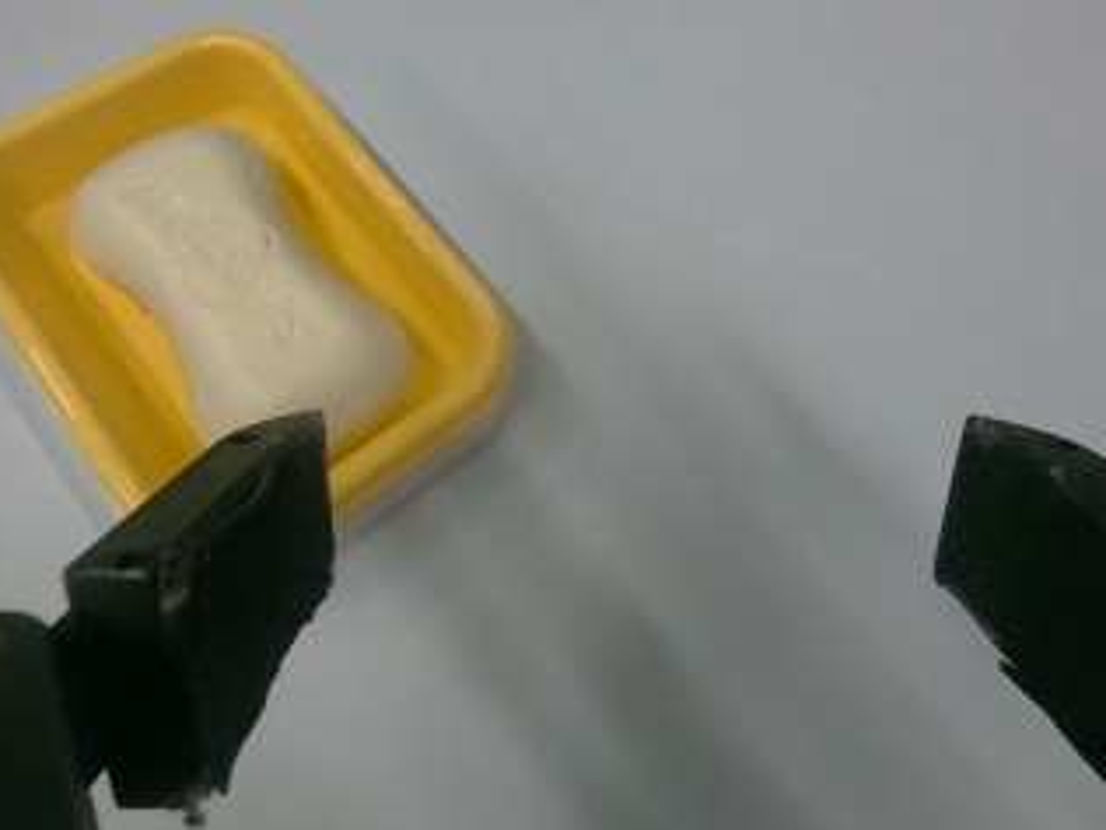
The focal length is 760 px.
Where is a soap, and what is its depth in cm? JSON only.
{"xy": [236, 292], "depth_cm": 16.8}
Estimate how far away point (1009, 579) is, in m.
0.081
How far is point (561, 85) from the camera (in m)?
0.249
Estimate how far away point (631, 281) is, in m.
0.226
